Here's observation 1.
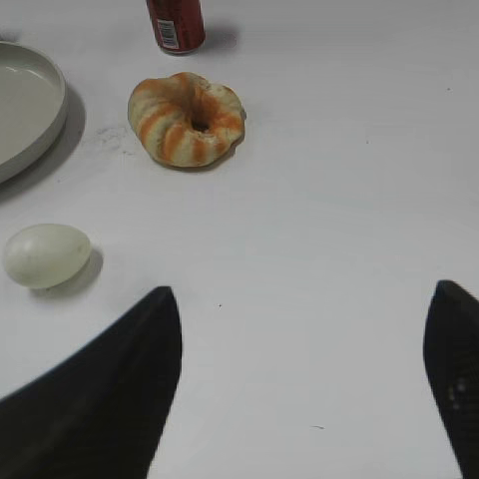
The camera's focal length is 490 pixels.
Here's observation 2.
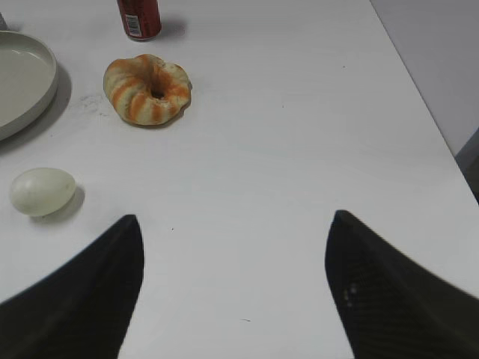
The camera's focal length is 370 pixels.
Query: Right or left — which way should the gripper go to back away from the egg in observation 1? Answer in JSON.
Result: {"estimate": "right"}
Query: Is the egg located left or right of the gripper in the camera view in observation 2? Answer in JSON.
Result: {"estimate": "left"}
